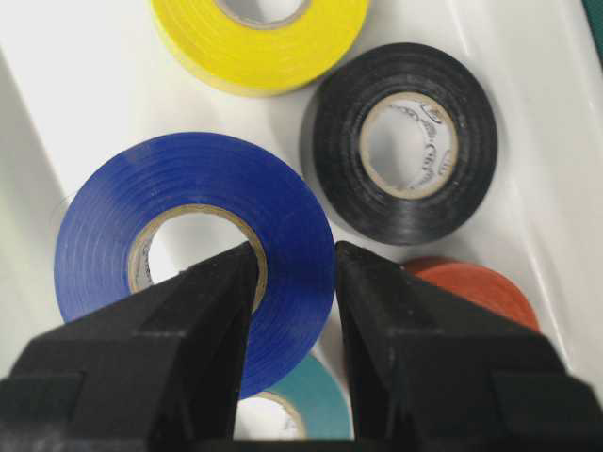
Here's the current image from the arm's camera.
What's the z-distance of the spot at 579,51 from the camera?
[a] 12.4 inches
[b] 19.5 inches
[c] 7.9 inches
c
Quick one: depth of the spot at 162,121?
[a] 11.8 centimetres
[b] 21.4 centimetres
b
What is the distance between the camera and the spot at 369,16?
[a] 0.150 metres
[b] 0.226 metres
b
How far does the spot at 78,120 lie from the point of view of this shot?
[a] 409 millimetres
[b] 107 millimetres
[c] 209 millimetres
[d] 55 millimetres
c
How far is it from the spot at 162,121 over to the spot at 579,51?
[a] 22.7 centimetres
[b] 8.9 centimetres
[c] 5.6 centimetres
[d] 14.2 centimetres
d
